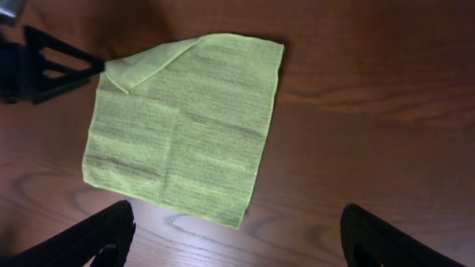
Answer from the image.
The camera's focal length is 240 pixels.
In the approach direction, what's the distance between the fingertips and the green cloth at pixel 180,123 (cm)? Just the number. 30.1
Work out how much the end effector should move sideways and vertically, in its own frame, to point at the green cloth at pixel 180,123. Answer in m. left by 0.093, down by 0.083
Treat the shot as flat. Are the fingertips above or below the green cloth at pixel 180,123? below
